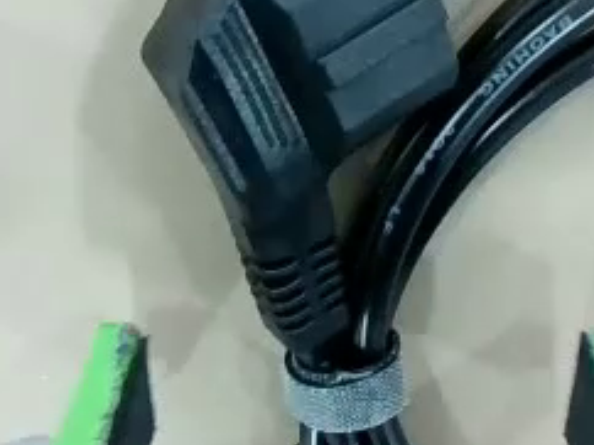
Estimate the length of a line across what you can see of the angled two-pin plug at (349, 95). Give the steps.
Actual span ≈ 3.7 cm
Edges: (205, 163), (452, 48)
Span in pixels = √((452 - 205)² + (163 - 48)²) = 272 px
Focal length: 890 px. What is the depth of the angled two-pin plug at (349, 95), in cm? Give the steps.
Distance from the camera = focal length × actual span / span in pixels = 890 × 3.7 / 272 = 12.1 cm
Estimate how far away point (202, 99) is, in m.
0.12
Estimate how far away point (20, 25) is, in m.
0.14
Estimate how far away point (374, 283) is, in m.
0.14
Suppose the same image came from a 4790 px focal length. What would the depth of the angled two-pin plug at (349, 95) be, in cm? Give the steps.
Distance from the camera = focal length × actual span / span in pixels = 4790 × 3.7 / 272 = 65.2 cm
